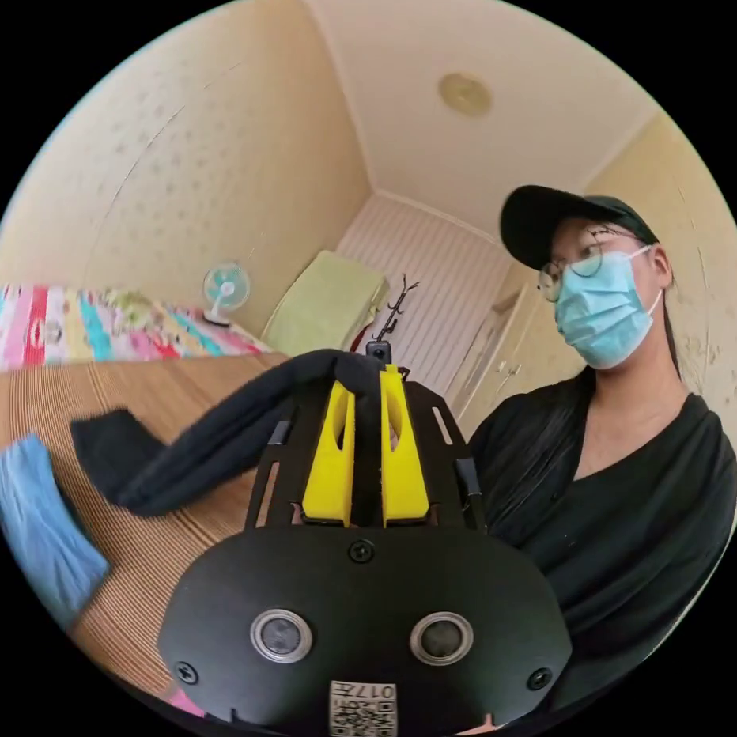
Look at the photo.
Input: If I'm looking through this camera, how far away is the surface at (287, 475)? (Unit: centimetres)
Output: That's 6.8 centimetres.
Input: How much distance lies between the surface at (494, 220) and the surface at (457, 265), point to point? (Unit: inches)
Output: It's about 33.3 inches.
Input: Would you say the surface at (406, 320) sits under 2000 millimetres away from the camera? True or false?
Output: False
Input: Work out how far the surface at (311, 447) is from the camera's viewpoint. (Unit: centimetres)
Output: 7.8 centimetres, roughly.
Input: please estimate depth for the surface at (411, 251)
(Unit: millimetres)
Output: Depth: 2924 millimetres.
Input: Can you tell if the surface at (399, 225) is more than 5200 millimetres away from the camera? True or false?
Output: False
